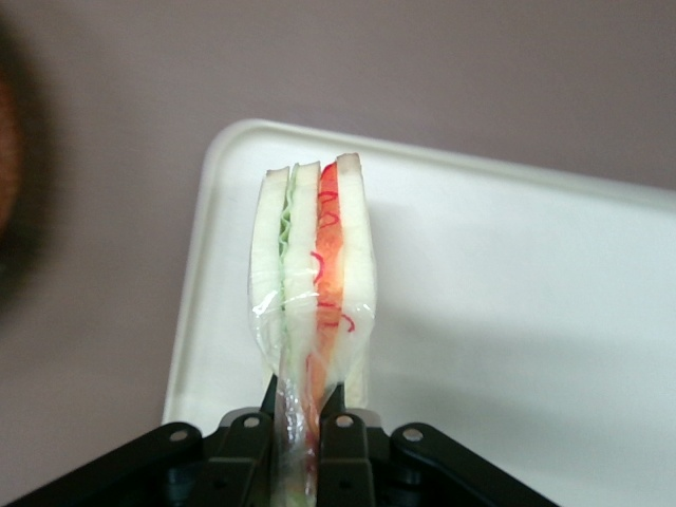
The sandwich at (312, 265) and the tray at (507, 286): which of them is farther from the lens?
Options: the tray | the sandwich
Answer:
the tray
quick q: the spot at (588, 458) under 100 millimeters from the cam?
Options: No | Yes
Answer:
No
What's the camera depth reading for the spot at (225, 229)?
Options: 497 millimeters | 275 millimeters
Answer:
275 millimeters
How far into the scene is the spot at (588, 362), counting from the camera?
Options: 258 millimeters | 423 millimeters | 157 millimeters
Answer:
258 millimeters
